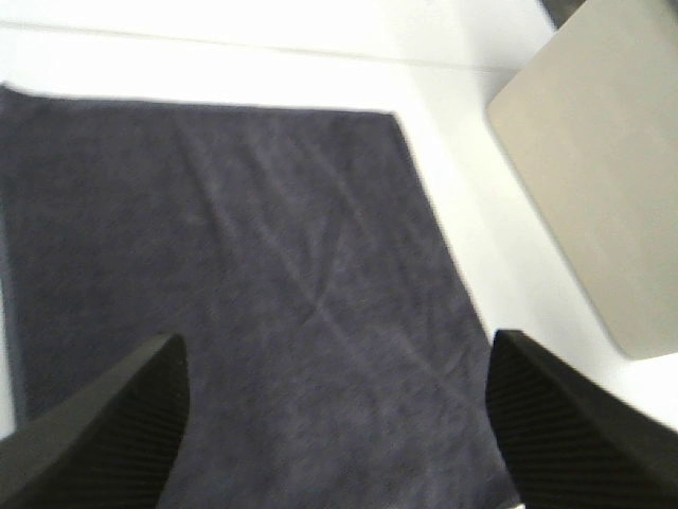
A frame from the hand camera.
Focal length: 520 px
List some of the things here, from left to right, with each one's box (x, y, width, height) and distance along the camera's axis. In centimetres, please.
1. dark gray cloth: [0, 88, 517, 421], 35.5 cm
2. beige box: [488, 0, 190, 358], 50.3 cm

